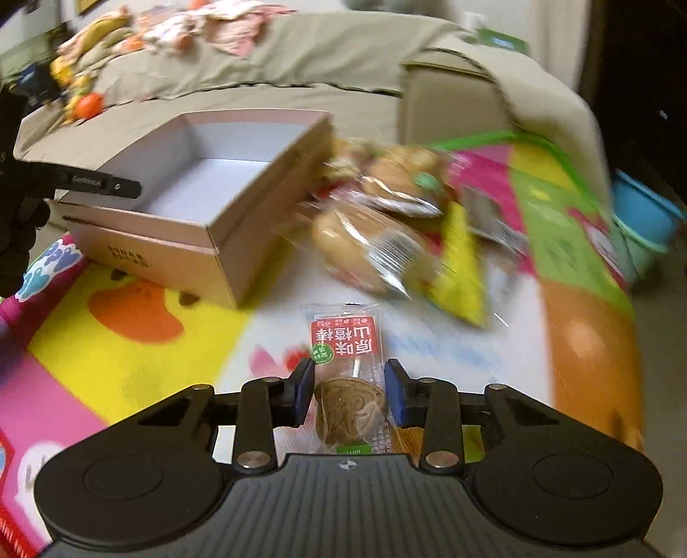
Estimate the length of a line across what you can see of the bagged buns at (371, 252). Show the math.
Physical size ≈ 5.2 cm
Edge pixels: (354, 287), (389, 217)
Size in pixels = √((389 − 354)² + (287 − 217)²) = 78 px
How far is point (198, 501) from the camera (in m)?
0.04
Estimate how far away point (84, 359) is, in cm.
17.3
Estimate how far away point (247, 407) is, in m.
0.08
